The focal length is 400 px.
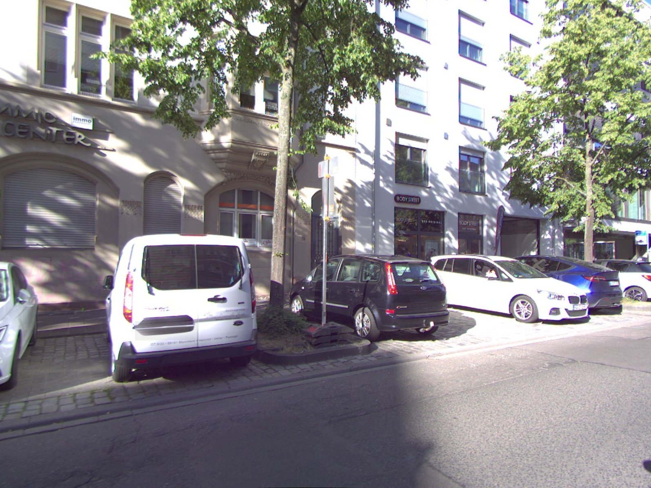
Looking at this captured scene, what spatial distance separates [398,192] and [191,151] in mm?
8135

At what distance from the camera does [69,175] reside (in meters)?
10.3

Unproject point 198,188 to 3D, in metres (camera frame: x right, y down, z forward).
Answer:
(-3.79, -1.60, 11.81)

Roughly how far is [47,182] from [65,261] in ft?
6.58

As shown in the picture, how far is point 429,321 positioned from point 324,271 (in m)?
2.20

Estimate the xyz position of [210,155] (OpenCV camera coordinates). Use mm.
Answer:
(-3437, -2538, 11881)

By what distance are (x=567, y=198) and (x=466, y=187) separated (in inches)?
168

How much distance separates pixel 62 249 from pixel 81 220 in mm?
859

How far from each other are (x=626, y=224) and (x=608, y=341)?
24655 mm

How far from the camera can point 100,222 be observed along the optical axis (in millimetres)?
10545

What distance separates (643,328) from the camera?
8916mm

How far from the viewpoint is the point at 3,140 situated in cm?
926

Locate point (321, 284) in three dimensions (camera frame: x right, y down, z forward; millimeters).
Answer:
(-72, 635, 6505)

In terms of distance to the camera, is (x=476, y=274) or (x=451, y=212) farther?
(x=451, y=212)

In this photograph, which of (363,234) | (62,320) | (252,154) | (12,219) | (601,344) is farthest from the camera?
(363,234)

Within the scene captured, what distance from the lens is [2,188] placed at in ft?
31.3

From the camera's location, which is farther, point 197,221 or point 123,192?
point 197,221

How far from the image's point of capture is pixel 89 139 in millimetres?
10256

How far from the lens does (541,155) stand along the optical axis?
16.0 meters

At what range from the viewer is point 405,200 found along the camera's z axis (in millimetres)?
16450

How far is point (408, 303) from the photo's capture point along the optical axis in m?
7.31

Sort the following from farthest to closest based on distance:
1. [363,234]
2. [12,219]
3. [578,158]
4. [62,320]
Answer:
[578,158], [363,234], [12,219], [62,320]
